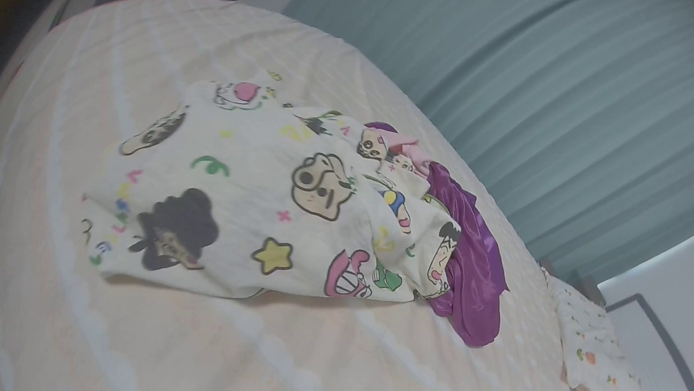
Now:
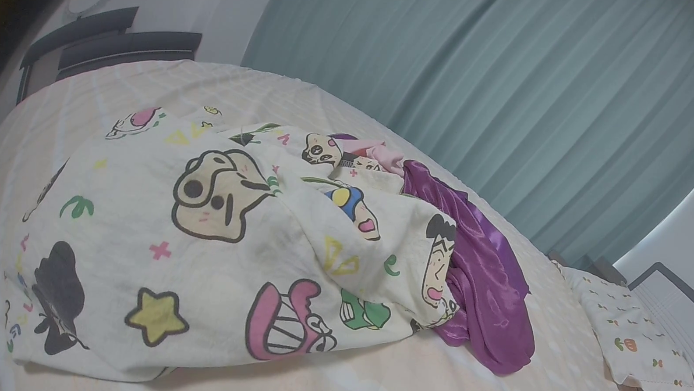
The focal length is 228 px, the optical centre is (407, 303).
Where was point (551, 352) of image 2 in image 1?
[515, 341]
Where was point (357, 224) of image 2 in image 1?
[398, 220]
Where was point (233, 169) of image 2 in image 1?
[333, 170]
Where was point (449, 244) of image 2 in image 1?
[453, 243]
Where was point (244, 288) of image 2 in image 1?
[329, 249]
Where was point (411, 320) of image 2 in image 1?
[414, 289]
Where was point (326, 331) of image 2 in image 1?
[367, 284]
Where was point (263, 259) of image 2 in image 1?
[344, 234]
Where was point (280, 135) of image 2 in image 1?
[342, 126]
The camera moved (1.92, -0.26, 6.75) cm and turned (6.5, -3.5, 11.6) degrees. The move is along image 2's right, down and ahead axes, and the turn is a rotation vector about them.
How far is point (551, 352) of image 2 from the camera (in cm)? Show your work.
Same point in image 1: (515, 341)
Lens distortion: too large to triangulate
Estimated depth ≈ 31.9 cm
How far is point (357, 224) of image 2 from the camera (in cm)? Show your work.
Same point in image 1: (398, 220)
Lens distortion: small
Without the rotation = (398, 220) rotated by (-6.5, 3.5, -11.6) degrees = (399, 250)
Parallax in x = 399 - 357 = 42 px
Pixels from centre = 399 - 407 = -8 px
Depth = (focal length × move right - pixels from centre × move ahead) / parallax = (228 × 1.92 - (-8) × 6.75) / 42 = (437.76 - (-54)) / 42 = 491.76 / 42 = 11.7 cm
